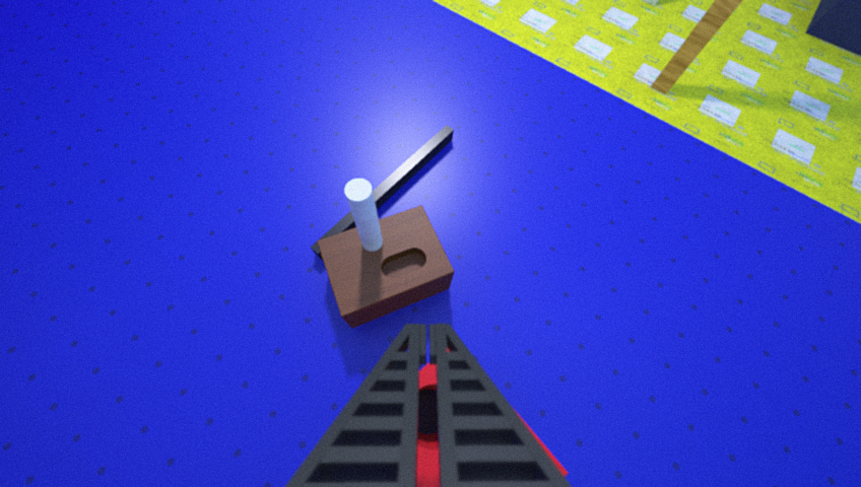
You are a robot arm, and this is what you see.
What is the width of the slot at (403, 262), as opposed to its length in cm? 1.7 cm
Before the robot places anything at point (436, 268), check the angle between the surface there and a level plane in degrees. 0°
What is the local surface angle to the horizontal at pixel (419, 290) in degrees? 89°
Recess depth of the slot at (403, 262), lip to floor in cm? 1.1 cm
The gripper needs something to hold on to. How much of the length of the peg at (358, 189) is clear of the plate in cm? 6.5 cm
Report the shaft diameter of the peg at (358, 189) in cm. 1.4 cm
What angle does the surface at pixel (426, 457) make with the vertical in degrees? 90°
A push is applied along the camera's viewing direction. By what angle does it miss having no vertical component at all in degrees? 65°
